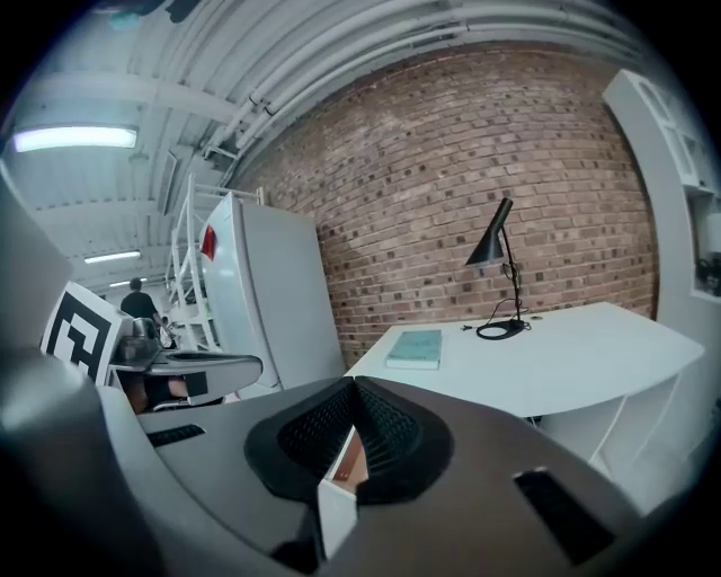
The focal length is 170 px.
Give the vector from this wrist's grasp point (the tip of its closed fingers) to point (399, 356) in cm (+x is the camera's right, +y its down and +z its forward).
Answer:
(13.8, 15.4, 40.7)

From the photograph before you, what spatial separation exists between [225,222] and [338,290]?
2.329 ft

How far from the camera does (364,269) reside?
3.174 ft

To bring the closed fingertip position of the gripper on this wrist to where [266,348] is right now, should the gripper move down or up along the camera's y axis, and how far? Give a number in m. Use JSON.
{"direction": "down", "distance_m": 0.178}

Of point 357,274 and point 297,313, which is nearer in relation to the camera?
point 297,313

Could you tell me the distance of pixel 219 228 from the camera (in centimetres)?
59.1

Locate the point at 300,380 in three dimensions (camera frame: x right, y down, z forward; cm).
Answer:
(-27.8, 42.7, 74.4)

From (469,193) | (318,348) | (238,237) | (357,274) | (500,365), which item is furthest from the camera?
(357,274)

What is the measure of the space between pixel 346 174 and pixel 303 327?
91.7 centimetres

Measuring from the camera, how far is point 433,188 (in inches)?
28.44

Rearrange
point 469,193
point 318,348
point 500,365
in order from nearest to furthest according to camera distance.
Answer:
1. point 500,365
2. point 469,193
3. point 318,348

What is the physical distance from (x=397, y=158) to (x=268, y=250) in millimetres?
807

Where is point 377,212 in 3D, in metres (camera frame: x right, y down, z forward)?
(0.108, -0.430, 0.871)

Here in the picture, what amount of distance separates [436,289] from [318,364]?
73.2 centimetres

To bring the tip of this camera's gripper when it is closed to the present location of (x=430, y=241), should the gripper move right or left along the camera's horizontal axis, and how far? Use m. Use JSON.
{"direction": "right", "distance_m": 0.363}

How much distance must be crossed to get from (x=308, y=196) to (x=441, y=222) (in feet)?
2.86

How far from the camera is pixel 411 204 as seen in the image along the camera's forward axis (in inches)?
30.89

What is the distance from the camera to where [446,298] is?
788 mm

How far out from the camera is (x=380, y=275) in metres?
0.93

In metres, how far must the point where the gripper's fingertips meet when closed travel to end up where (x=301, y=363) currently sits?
0.78

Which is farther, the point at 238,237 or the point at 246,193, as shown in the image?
the point at 246,193

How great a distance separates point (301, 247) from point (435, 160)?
82.8 centimetres

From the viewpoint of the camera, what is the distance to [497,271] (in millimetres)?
656

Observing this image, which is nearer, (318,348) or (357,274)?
(318,348)

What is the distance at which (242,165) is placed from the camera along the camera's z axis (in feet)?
4.52

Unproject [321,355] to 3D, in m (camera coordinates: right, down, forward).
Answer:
(-0.202, 0.355, 0.902)

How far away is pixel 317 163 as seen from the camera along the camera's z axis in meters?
0.99
